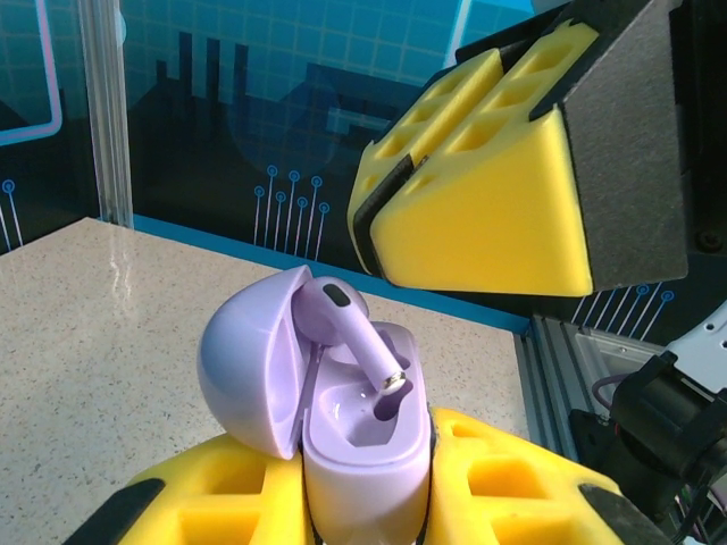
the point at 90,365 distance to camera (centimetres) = 45
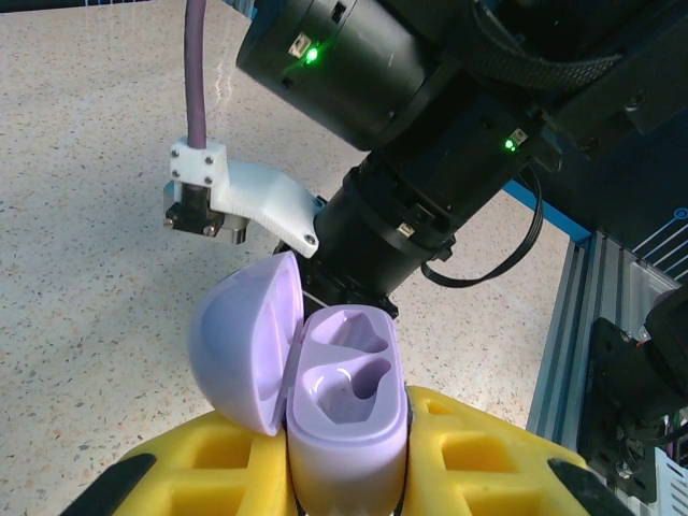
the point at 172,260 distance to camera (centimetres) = 34
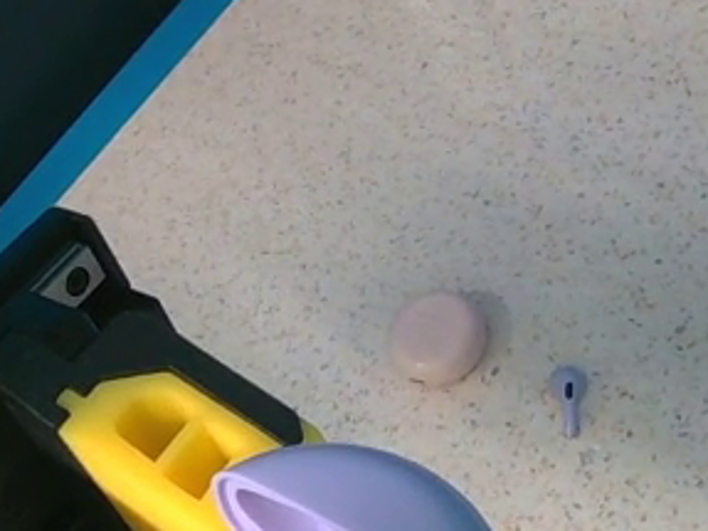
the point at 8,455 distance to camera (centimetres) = 17
